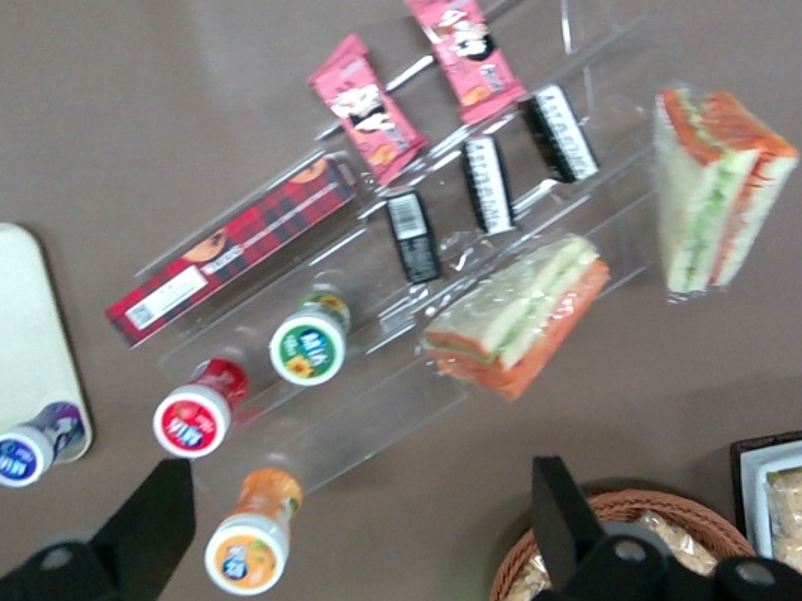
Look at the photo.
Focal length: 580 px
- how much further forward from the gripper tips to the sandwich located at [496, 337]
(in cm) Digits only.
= 19.5
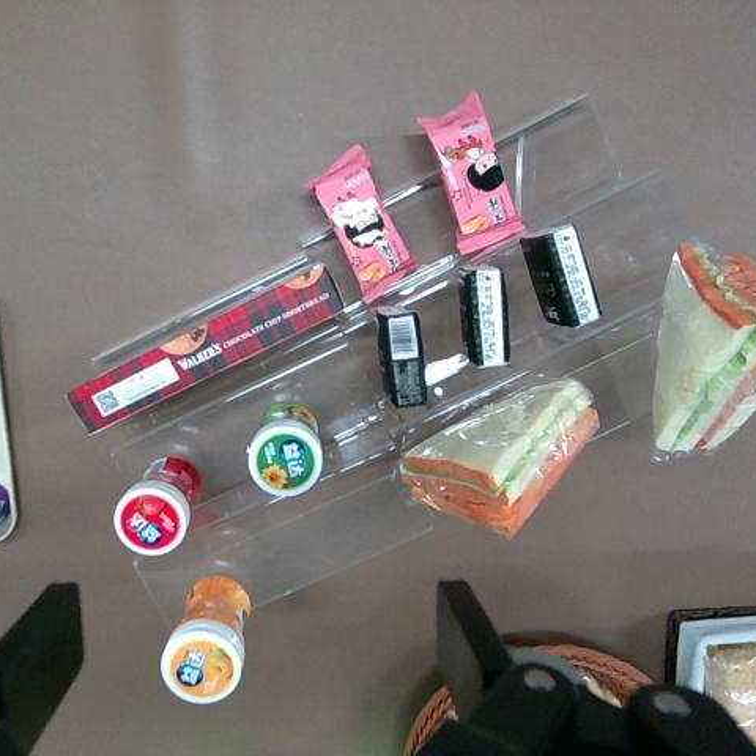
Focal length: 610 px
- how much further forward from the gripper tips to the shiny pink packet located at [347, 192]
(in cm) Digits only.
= 38.3
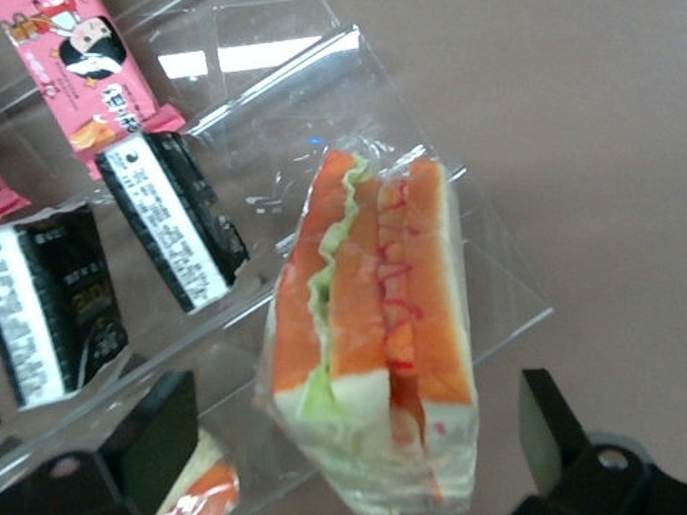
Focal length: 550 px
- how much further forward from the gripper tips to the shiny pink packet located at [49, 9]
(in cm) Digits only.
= 14.3
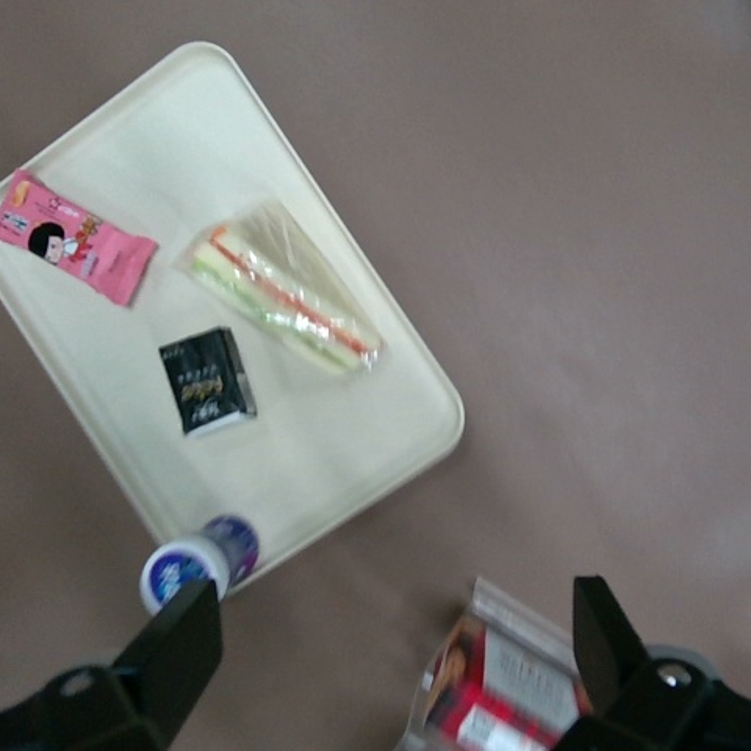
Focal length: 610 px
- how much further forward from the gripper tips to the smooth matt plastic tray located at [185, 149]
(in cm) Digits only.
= 35.1
